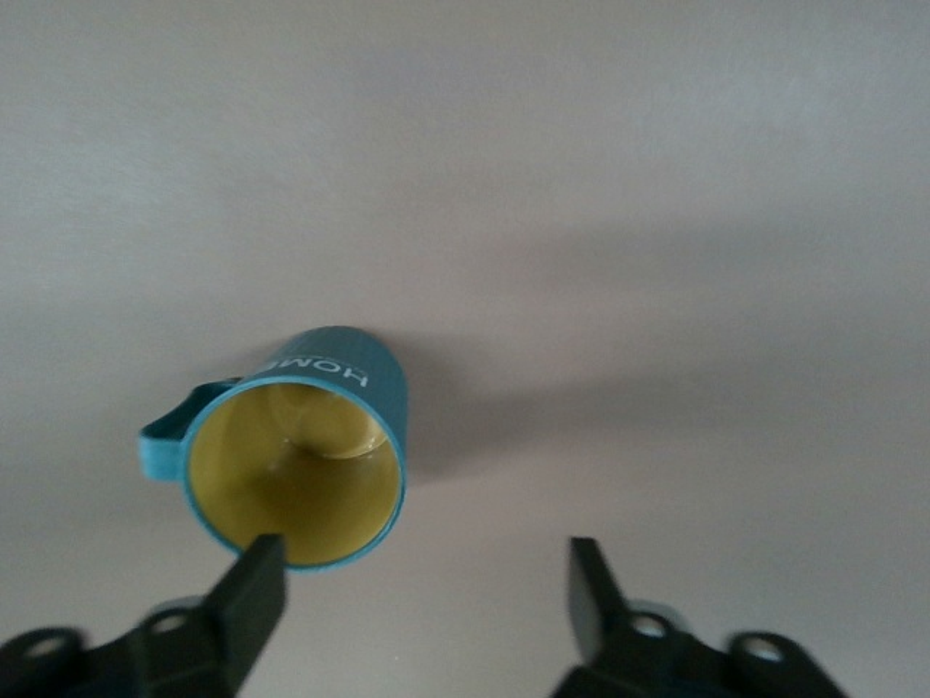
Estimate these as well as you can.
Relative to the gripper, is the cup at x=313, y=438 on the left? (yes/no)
Yes.

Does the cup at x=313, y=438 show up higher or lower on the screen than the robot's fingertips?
Higher.

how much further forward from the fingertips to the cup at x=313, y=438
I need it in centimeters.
14.5 cm.

